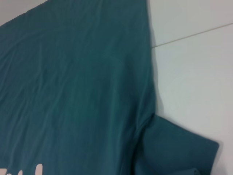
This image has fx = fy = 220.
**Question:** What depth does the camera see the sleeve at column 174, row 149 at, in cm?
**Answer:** 24.3cm

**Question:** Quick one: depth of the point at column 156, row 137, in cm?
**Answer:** 25.8cm

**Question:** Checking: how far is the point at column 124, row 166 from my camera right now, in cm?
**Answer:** 24.6cm

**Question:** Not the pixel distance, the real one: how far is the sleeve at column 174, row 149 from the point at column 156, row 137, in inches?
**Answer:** 1.0in

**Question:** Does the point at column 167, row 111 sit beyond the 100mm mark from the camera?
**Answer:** Yep

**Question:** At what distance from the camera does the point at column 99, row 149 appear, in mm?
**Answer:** 282mm

